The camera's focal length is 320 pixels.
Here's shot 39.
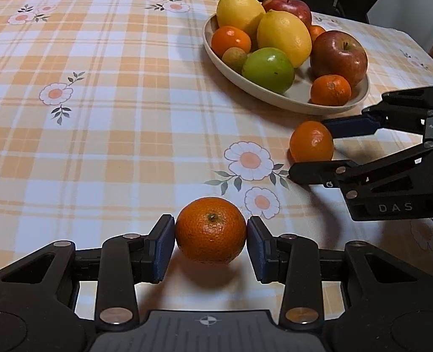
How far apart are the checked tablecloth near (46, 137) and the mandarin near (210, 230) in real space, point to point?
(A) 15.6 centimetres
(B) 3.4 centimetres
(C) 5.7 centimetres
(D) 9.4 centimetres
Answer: (A) 15.6 centimetres
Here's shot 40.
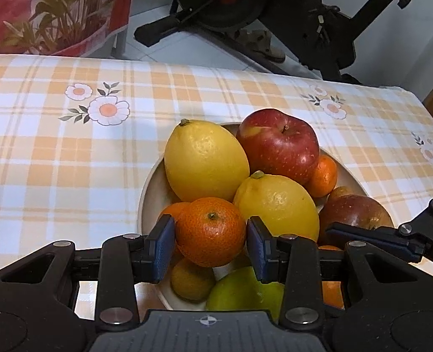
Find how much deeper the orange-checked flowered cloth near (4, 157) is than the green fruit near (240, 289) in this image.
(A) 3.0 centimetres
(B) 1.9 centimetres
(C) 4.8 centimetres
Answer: (C) 4.8 centimetres
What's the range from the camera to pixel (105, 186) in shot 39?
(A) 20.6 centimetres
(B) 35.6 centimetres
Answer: (A) 20.6 centimetres
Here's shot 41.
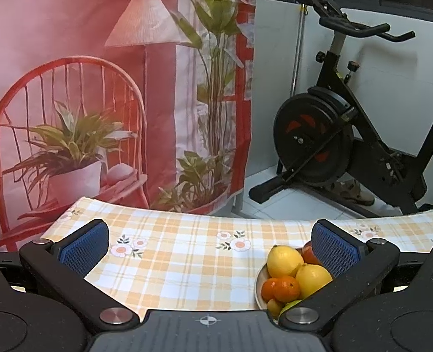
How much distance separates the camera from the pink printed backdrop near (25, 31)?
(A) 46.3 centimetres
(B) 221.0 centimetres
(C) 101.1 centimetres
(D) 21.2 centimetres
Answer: (A) 46.3 centimetres
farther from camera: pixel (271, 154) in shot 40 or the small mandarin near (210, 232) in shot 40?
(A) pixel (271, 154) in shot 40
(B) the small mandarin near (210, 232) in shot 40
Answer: (A) pixel (271, 154) in shot 40
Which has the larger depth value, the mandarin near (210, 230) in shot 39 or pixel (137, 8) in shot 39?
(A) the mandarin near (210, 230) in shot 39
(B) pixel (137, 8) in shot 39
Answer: (B) pixel (137, 8) in shot 39
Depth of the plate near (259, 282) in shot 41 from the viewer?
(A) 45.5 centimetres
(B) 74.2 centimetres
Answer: (A) 45.5 centimetres
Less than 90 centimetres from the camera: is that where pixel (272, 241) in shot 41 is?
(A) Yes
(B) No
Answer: (A) Yes
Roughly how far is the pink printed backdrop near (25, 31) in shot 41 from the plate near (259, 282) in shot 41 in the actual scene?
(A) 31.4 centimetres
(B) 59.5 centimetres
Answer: (B) 59.5 centimetres
